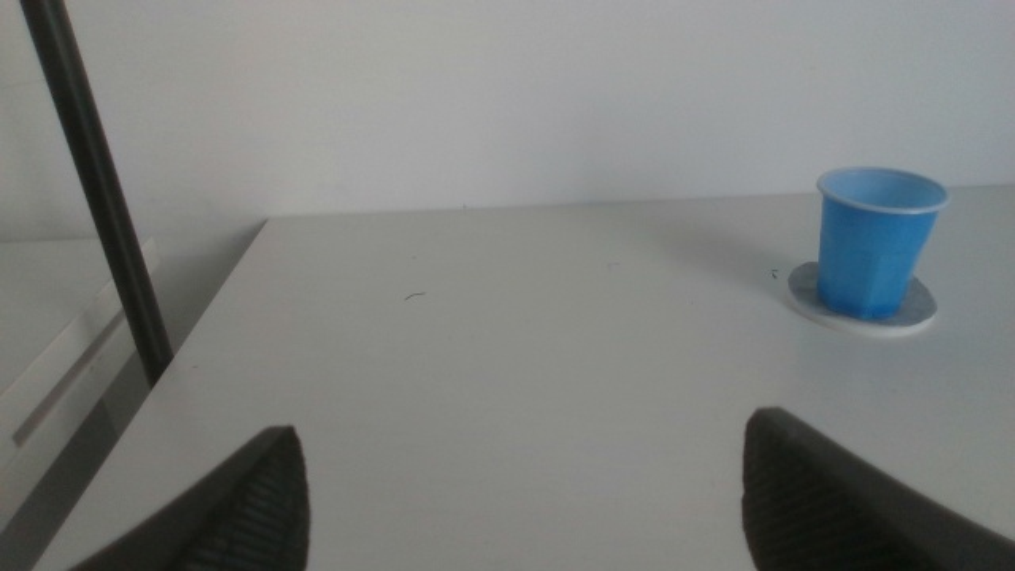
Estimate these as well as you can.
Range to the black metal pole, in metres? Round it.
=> 0.44
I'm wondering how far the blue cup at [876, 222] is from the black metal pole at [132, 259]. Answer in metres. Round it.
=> 0.44
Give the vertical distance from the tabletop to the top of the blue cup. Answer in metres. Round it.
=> 0.09
